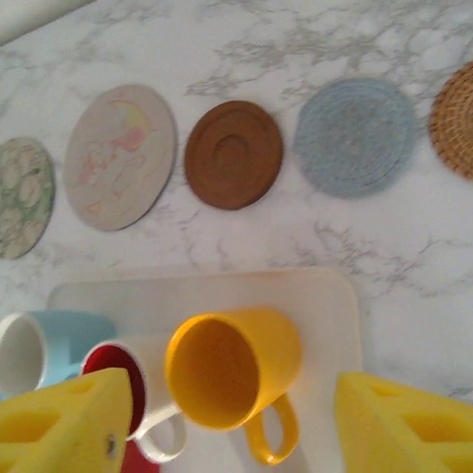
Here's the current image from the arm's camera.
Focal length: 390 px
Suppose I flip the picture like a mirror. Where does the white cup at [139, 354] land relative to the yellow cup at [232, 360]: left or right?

Right.

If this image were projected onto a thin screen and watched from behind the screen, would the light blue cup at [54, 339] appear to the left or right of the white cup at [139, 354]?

Right.

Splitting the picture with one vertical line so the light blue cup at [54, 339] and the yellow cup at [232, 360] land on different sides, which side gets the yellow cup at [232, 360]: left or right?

Right.

